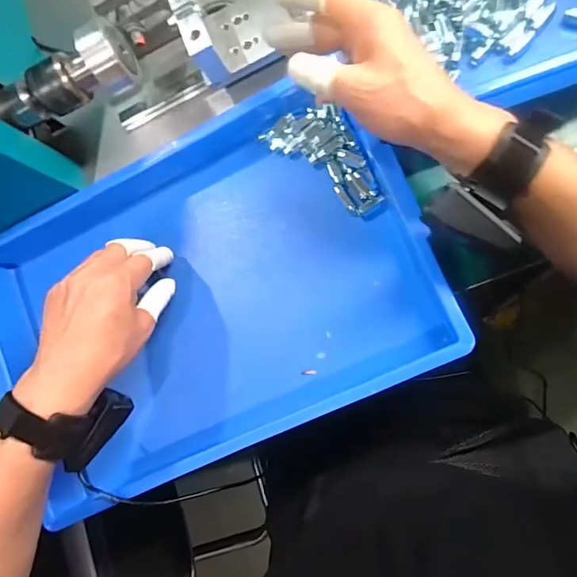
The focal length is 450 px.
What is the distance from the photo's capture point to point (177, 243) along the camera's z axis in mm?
471

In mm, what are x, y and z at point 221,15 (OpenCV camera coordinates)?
(-58, -243, 428)

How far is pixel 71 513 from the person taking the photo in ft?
1.426

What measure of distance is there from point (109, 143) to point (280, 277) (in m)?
0.226

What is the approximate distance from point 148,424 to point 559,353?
0.867 m

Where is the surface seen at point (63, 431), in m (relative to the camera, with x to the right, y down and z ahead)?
(-0.170, 0.110, 0.352)

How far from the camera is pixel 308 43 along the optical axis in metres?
0.353

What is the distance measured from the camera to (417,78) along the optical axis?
290mm

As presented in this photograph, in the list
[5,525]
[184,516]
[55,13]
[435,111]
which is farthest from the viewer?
[184,516]

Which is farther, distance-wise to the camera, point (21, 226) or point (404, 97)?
point (21, 226)

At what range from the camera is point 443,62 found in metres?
0.417

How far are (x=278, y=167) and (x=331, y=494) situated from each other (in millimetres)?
342

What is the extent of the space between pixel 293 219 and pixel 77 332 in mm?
214

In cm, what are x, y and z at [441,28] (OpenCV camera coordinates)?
(14.1, -23.5, 41.1)

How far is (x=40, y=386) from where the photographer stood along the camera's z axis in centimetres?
35.0

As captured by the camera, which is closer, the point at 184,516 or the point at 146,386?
the point at 146,386

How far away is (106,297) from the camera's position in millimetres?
371

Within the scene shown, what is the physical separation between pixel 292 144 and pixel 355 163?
6.7cm

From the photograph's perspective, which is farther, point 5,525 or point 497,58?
point 497,58

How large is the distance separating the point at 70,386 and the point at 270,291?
0.187 m

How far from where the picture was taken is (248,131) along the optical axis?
1.503 feet

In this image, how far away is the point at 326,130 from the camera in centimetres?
42.5

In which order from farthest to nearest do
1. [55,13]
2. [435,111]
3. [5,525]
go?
[55,13]
[5,525]
[435,111]
